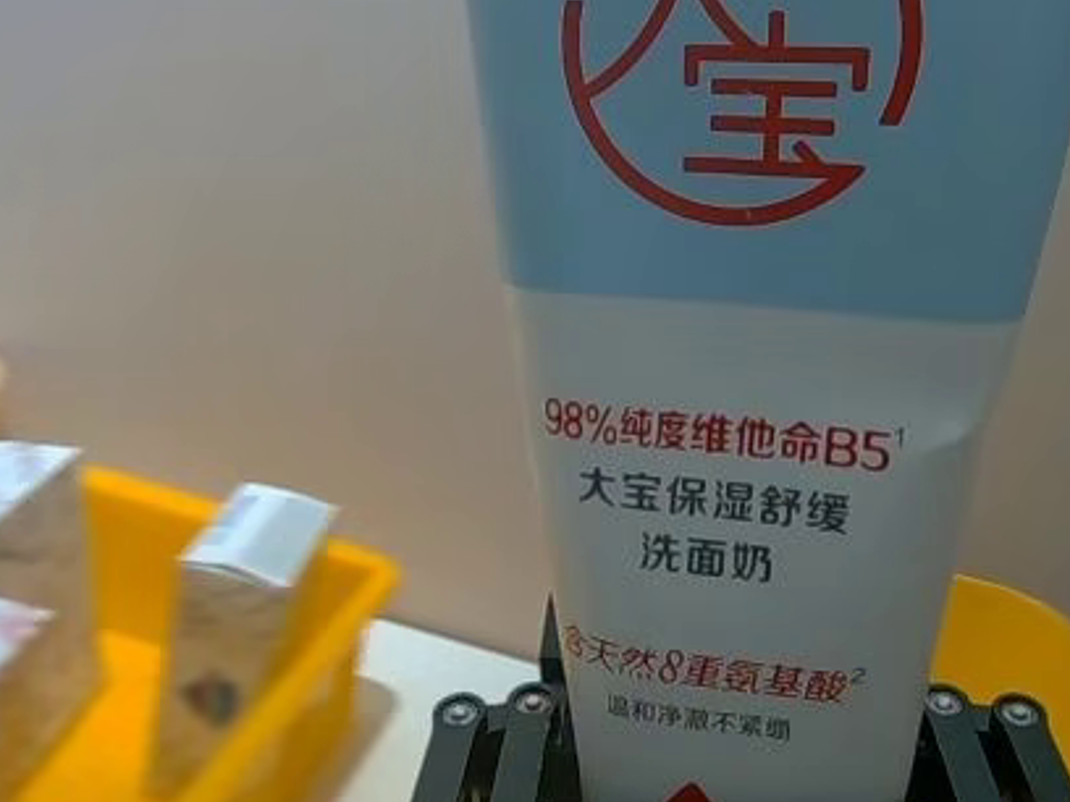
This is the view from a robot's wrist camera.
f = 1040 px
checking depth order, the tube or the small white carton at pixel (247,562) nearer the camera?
the tube
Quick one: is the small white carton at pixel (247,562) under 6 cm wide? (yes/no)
yes
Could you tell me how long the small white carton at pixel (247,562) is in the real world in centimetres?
~11.3 cm
